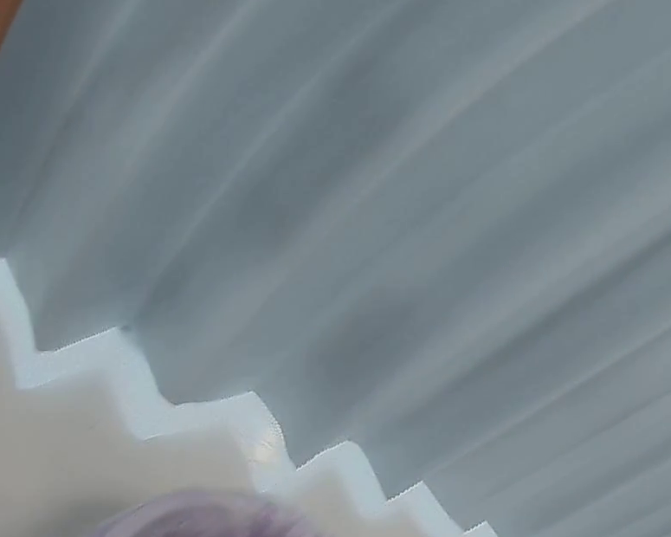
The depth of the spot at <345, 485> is 73.6 centimeters.
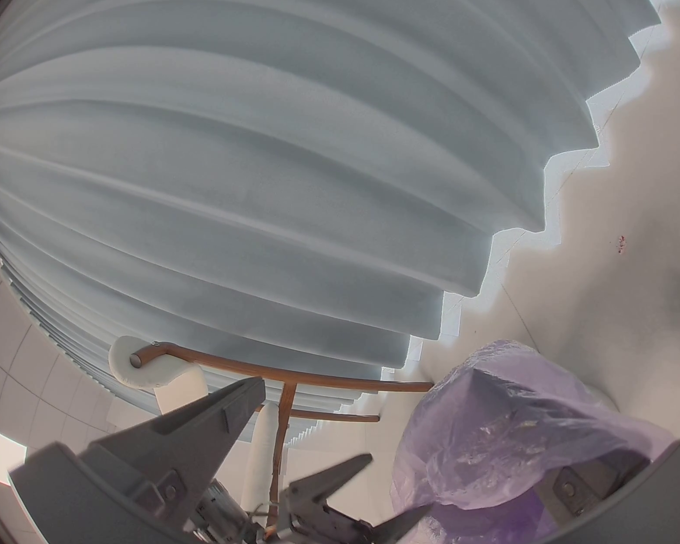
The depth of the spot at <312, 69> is 24.8 centimeters.
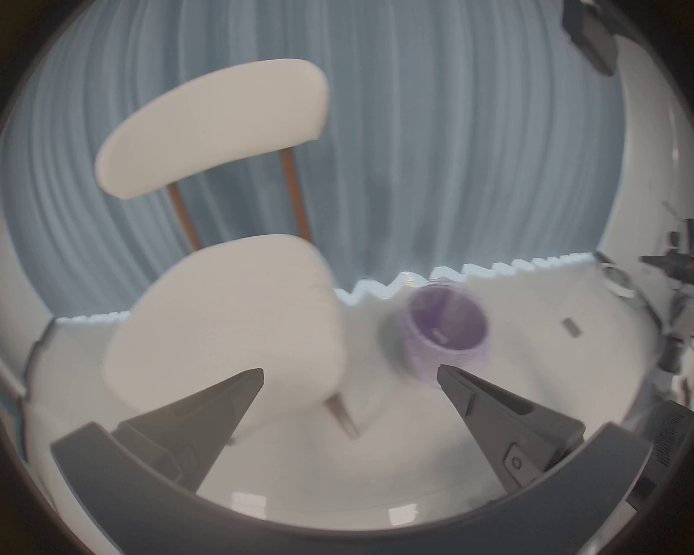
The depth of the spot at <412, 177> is 60.2 centimeters.
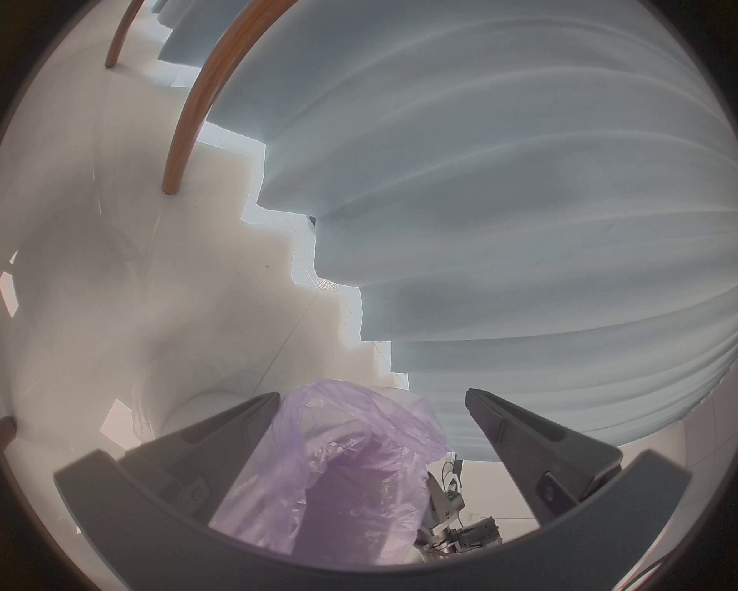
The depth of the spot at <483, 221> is 23.5 centimeters.
